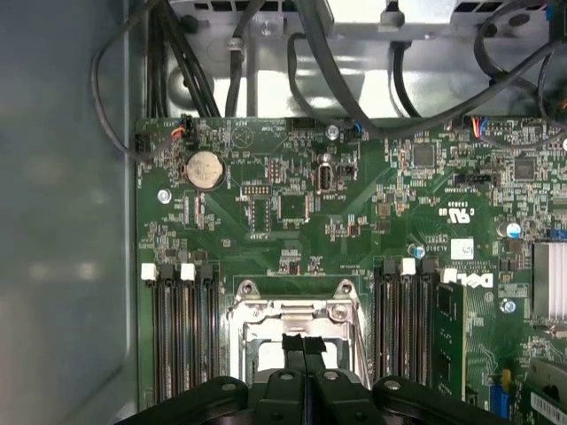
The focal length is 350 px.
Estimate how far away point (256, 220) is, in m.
0.200
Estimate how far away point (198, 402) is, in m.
0.098
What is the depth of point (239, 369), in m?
0.199
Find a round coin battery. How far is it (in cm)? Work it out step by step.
Location: (205, 169)
Edge pixels: (191, 156), (217, 182)
Span in pixels = √((217 − 191)² + (182 − 156)²) = 37 px
True span ≈ 2.1 cm
Distance from the camera = focal length × true span / span in pixels = 350 × 2.1 / 37 = 19.9 cm
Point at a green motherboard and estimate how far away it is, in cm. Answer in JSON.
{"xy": [292, 220], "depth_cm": 20.0}
